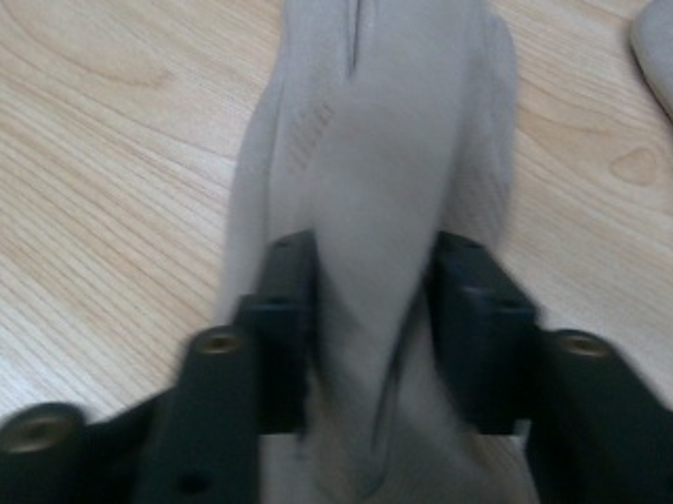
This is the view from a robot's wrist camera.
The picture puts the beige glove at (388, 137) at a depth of 4 inches.
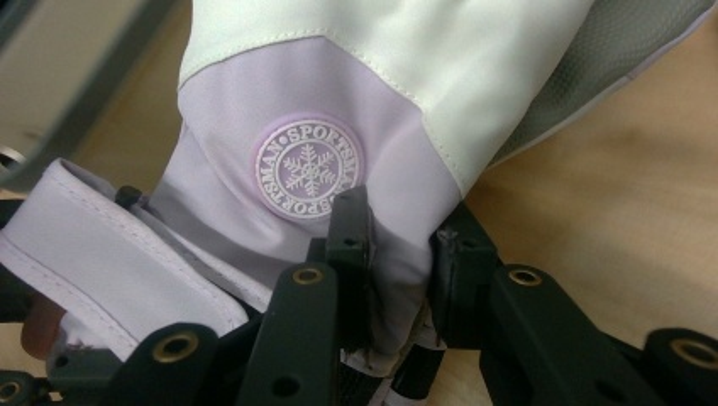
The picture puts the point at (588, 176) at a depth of 6 inches.
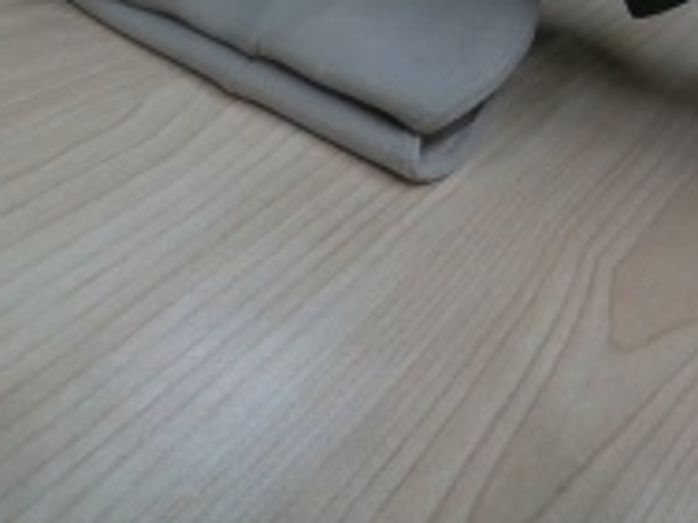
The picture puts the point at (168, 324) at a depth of 6 inches.
